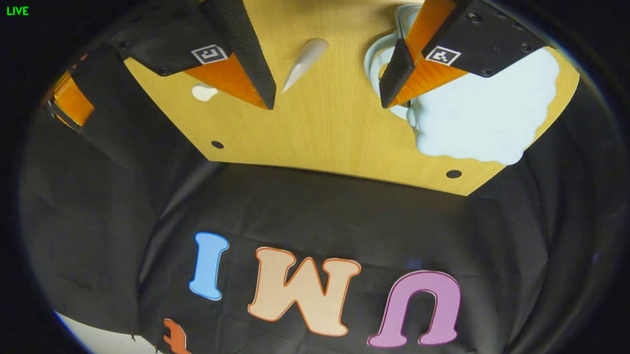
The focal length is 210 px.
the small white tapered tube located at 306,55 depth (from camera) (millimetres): 256
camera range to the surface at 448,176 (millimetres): 577
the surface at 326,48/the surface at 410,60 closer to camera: surface at 410,60
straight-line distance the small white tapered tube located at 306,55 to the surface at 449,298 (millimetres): 767
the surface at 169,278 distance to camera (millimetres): 580
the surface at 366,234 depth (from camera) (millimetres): 591
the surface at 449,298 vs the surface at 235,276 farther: surface at 235,276
